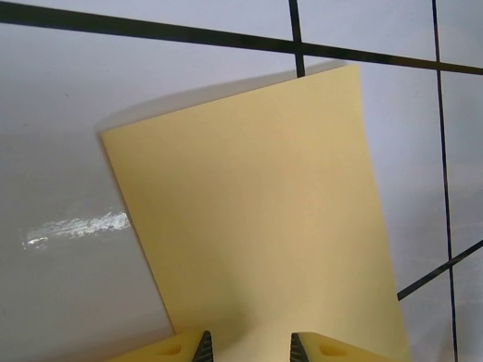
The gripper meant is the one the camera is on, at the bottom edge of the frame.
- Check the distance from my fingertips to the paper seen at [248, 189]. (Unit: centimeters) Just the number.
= 4.3
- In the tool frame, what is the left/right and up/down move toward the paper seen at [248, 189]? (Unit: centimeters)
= 0.1 left, then 3.2 up
